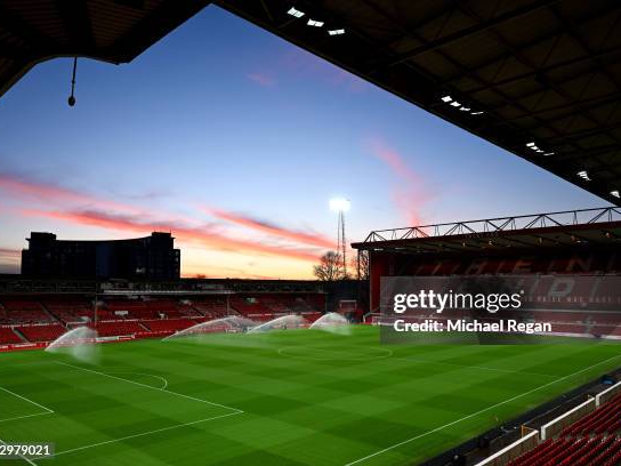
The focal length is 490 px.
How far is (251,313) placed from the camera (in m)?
67.3

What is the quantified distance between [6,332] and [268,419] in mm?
35090

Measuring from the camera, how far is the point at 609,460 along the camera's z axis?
12.5 metres

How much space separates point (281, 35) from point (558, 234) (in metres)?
47.2

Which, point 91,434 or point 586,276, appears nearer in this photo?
point 91,434

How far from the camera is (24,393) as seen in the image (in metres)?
23.8

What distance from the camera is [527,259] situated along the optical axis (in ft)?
198

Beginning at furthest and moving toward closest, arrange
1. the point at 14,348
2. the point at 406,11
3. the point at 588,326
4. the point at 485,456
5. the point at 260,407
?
the point at 588,326, the point at 14,348, the point at 260,407, the point at 485,456, the point at 406,11

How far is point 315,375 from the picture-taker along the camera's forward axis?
1114 inches

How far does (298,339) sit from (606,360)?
25.3 meters

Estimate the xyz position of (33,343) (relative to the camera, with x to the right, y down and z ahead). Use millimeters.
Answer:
(-23540, 9379, 42364)

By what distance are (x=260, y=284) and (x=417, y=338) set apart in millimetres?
31392

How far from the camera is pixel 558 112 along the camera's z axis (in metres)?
14.5

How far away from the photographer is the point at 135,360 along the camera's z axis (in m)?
34.2

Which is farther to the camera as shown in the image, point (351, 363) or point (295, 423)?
point (351, 363)

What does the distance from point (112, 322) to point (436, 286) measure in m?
39.7

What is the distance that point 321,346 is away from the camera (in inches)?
1641

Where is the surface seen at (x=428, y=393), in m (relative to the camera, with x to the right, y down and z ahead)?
(5.60, 7.60, 23.31)

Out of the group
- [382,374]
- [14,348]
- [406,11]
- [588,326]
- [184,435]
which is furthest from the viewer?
[588,326]

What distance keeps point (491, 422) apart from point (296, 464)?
26.7 ft

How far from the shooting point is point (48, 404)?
2149 cm

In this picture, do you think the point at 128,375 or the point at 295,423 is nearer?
the point at 295,423

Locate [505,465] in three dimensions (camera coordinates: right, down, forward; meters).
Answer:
(5.17, 6.17, 13.05)
